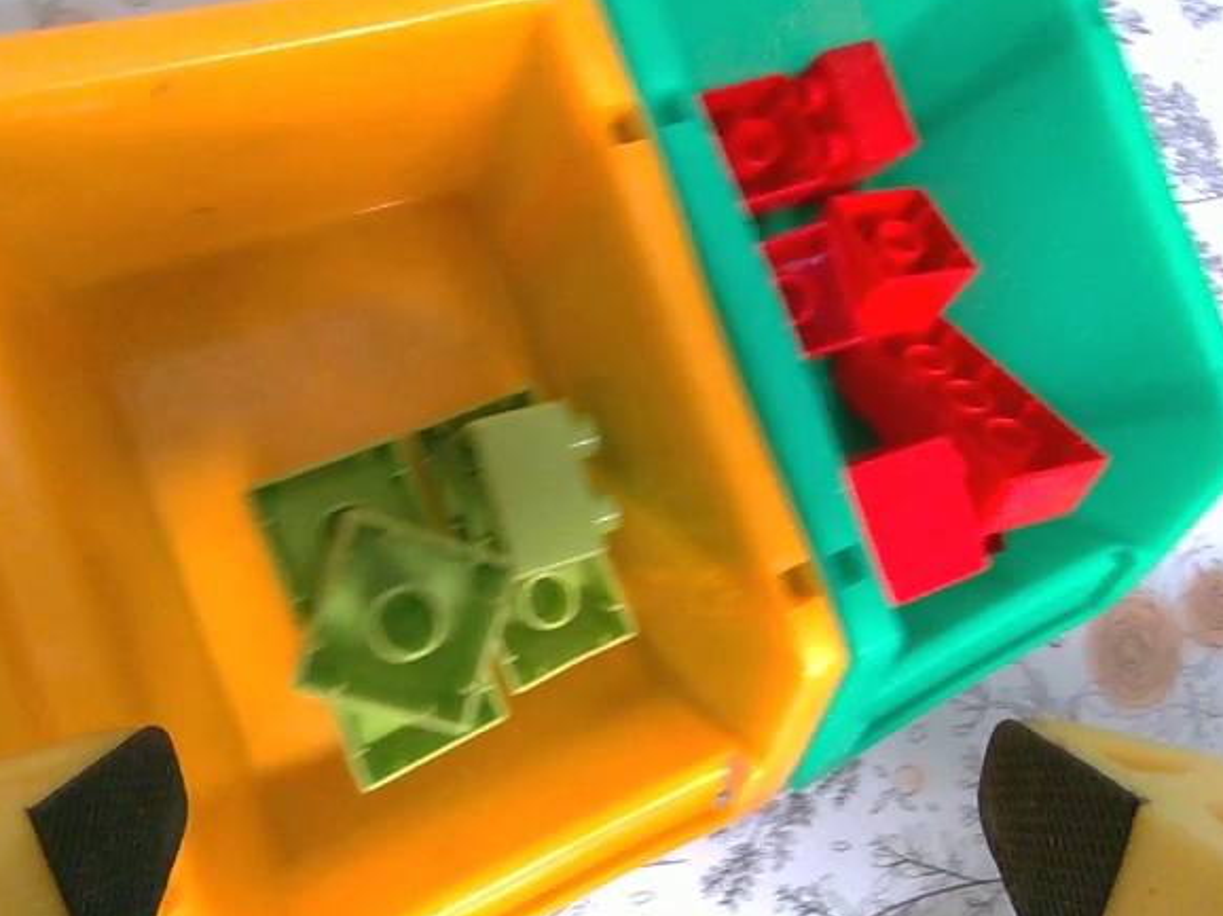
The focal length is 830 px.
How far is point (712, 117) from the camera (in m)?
0.216
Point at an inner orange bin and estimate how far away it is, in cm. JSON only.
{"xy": [210, 250], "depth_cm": 19.1}
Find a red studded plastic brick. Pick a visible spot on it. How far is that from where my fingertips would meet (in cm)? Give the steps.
Where the fingertips would meet: pixel (579, 764), depth ≈ 9.4 cm
Red studded plastic brick: pixel (807, 134), depth ≈ 21.9 cm
Ahead = object depth − fingertip depth = 21.9 − 9.4 = 12.5 cm
Right of the fingertips ≈ 6.3 cm
Down from the fingertips ≈ -12.2 cm
Straight-line distance = √(ahead² + right² + down²) = √(12.5² + 6.3² + (-12.2)²) = 18.6 cm
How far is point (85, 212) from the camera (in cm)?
15.2
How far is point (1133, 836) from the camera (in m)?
0.070
